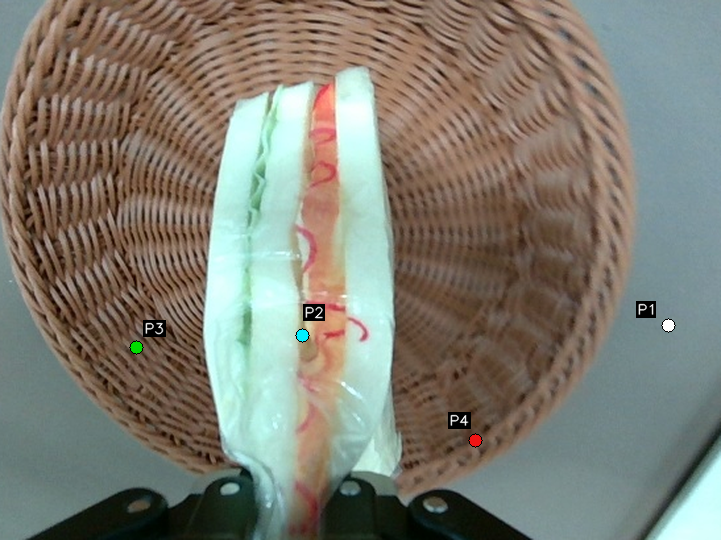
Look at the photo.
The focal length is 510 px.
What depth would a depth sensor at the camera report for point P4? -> About 25.6 cm.
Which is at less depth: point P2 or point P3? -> Point P2.
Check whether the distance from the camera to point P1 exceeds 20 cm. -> Yes.
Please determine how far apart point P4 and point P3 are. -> About 19.3 cm.
